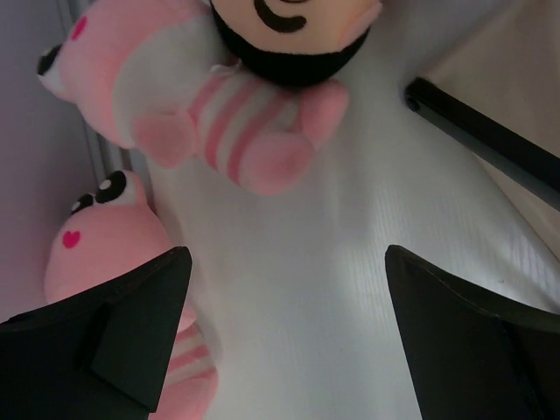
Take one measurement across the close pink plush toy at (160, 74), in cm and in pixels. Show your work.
Physical size ≈ 16.0 cm
Endpoints: (76, 24), (310, 162)
Apparent size = sqrt((310 - 76)^2 + (162 - 24)^2) = 272 px
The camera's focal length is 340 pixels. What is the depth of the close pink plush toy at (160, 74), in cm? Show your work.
Depth = focal length * physical size / apparent size = 340 * 16.0 / 272 = 20.0 cm
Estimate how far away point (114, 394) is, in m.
0.085
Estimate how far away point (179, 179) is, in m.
0.280
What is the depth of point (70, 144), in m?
0.298
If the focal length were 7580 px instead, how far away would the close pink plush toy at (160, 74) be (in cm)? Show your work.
Depth = focal length * physical size / apparent size = 7580 * 16.0 / 272 = 445.9 cm
